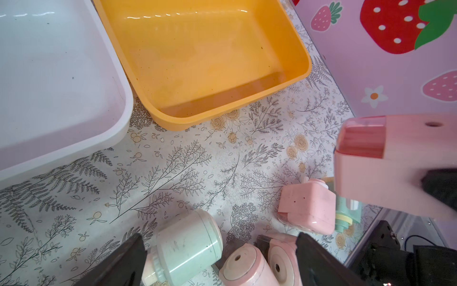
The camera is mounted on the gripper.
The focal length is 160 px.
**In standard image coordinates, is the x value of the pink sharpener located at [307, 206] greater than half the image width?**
yes

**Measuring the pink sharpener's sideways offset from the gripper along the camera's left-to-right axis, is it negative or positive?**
positive

